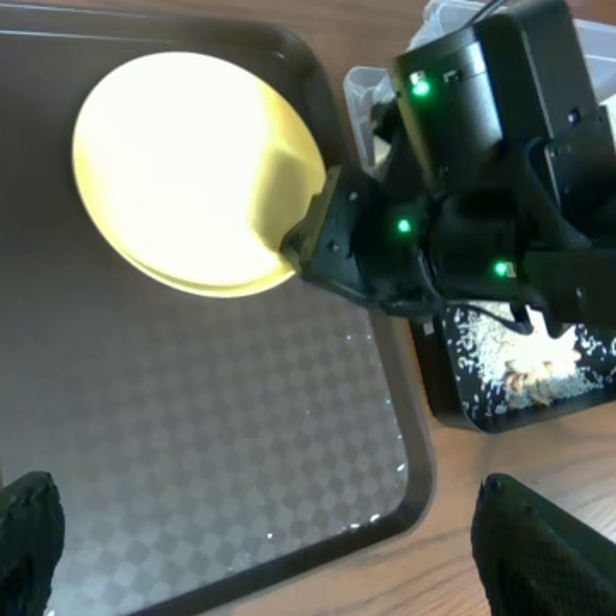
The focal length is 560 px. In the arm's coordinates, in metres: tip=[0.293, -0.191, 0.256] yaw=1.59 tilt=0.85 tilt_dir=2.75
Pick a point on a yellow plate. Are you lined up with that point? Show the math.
Yellow plate: at (197, 156)
Going straight down, the gripper lands at: (74, 488)
Error right in the image: about 0.060 m
Error up in the image: about 0.228 m
Image right, in the arm's axes = (cos(yaw), sin(yaw)) = (cos(1.59), sin(1.59)) = (-0.019, 1.000)
Image up, in the arm's axes = (-sin(yaw), cos(yaw)) = (-1.000, -0.019)
Move = error right * image right + error up * image up = 0.060 * (-0.019, 1.000) + 0.228 * (-1.000, -0.019) = (-0.229, 0.056) m
Goal = tip + move = (0.293, -0.191) + (-0.229, 0.056) = (0.064, -0.135) m
Length of the move = sqrt((-0.229)^2 + 0.056^2) = 0.236 m
Lined up (within 0.02 m)? 0.236 >= 0.02, so no
